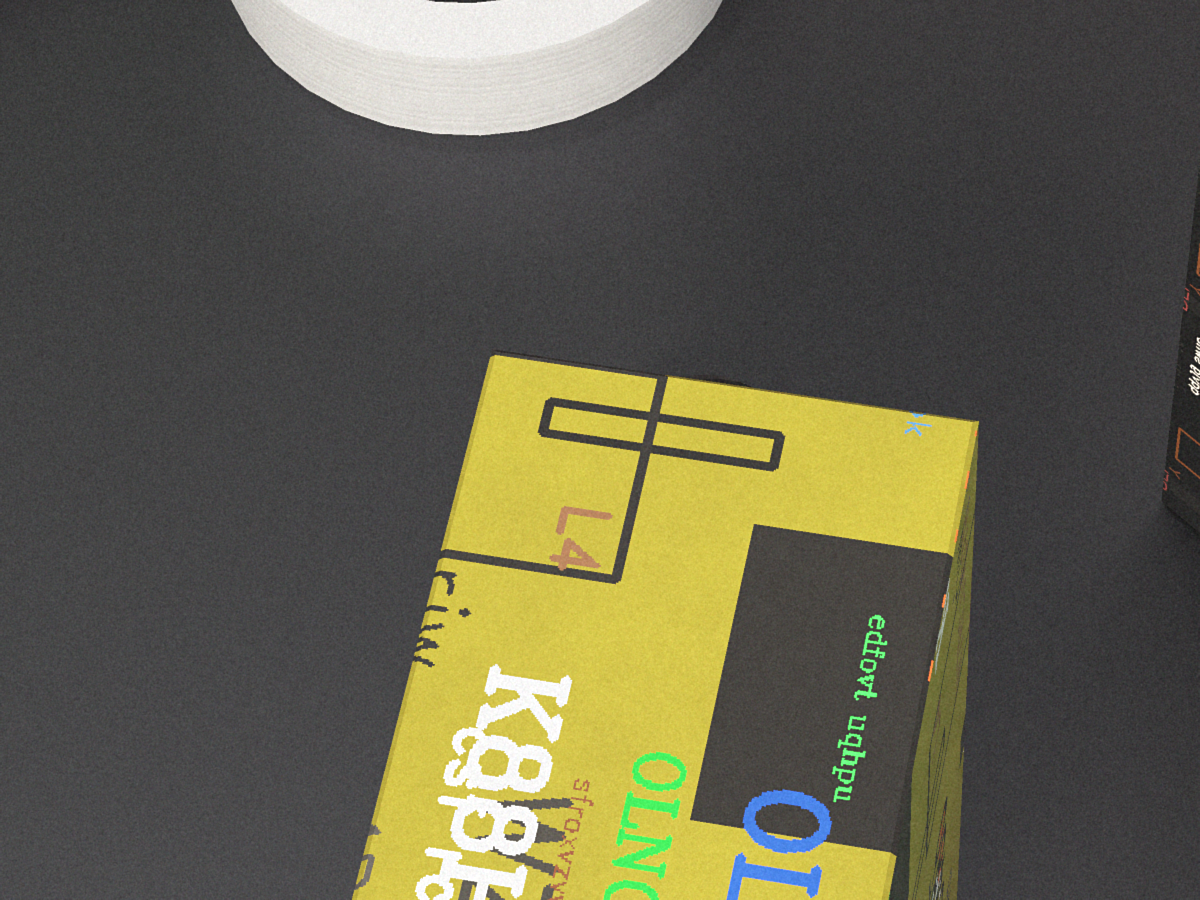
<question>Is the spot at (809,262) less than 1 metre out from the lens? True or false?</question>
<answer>true</answer>
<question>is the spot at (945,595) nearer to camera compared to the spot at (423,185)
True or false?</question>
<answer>true</answer>
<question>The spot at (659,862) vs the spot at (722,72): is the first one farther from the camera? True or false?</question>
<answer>false</answer>
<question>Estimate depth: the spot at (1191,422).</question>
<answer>0.788 metres or so.</answer>
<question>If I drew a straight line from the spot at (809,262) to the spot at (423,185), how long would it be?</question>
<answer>I'd say 0.073 metres.</answer>
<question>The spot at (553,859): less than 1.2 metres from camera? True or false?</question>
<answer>true</answer>
